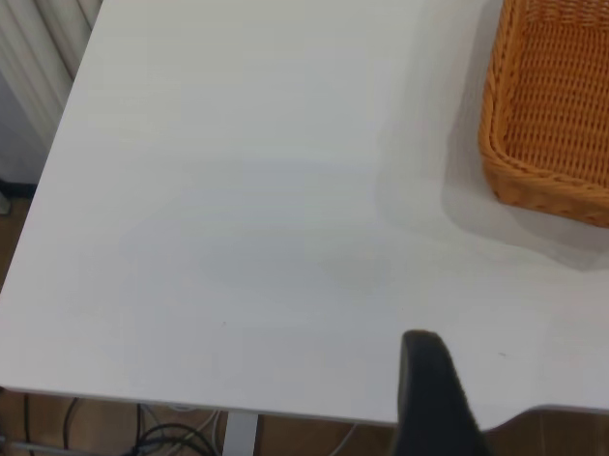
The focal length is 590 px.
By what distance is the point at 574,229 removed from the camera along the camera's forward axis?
20.67 inches

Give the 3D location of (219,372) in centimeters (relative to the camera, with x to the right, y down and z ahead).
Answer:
(-6.7, 11.6, 47.3)

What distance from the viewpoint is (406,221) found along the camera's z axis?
532 millimetres

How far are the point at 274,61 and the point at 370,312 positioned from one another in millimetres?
288

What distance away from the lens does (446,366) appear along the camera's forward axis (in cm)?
10.7

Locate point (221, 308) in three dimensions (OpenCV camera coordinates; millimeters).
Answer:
(-69, 68, 498)

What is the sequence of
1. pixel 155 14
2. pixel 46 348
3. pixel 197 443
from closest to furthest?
1. pixel 46 348
2. pixel 155 14
3. pixel 197 443

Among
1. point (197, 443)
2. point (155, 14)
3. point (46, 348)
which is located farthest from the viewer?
point (197, 443)

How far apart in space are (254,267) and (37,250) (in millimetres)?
192

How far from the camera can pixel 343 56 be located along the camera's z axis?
0.620 m

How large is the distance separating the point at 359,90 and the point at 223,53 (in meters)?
0.148

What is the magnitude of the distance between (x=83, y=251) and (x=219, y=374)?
167mm

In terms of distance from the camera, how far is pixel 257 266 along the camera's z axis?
1.689 ft

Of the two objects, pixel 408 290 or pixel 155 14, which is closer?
pixel 408 290

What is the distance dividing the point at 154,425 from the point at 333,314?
3.316ft

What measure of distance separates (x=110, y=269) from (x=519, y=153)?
0.381m

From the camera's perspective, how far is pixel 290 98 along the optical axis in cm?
59.8

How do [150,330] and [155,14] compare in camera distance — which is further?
[155,14]

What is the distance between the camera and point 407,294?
19.72 inches

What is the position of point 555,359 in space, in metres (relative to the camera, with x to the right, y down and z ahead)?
(0.200, 0.106, 0.474)

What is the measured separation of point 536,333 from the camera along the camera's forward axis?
1.586ft

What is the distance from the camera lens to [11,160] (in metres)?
1.439
